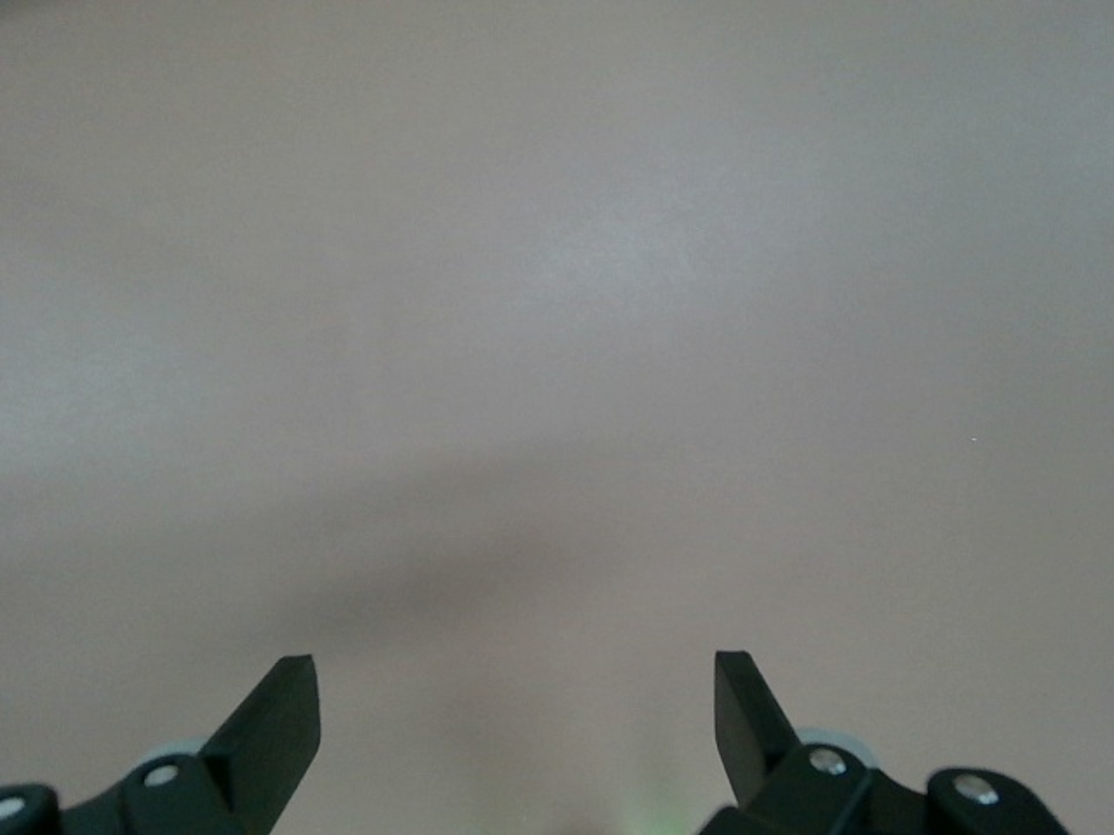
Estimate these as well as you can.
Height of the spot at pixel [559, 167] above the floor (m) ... 0.00
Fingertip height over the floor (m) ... 0.49
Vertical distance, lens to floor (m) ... 0.64
